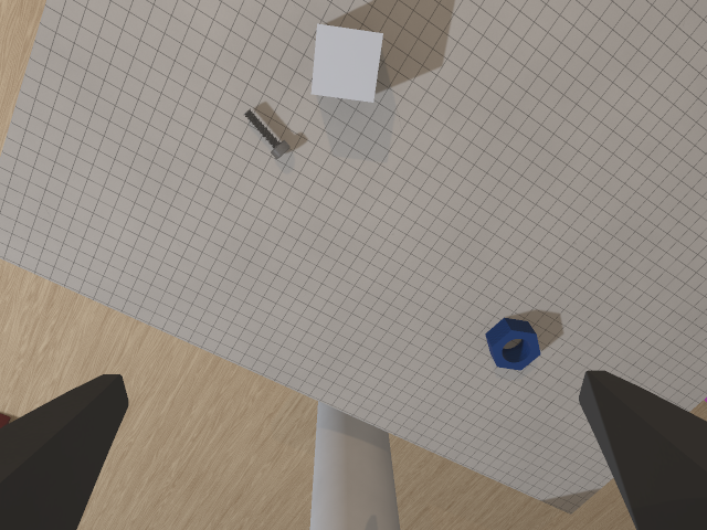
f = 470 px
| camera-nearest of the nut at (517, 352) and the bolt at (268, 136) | The bolt. |
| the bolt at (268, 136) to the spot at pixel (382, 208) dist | 3 inches. |
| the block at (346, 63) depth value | 9 inches. |
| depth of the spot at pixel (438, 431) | 15 inches. |
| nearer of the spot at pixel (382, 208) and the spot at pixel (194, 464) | The spot at pixel (382, 208). |
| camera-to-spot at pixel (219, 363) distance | 49 inches. |
